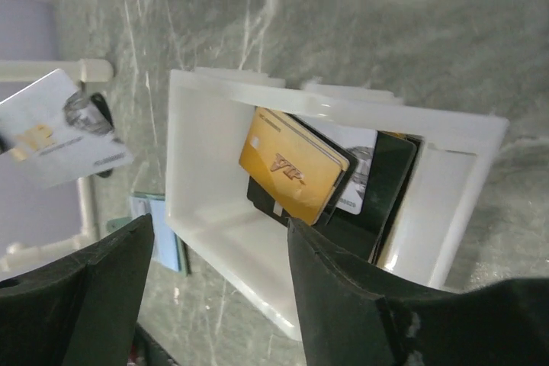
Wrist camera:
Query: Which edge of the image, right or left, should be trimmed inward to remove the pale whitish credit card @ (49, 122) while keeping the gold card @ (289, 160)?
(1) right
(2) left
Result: (2)
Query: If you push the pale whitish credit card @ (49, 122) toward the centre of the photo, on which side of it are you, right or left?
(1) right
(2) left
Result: (2)
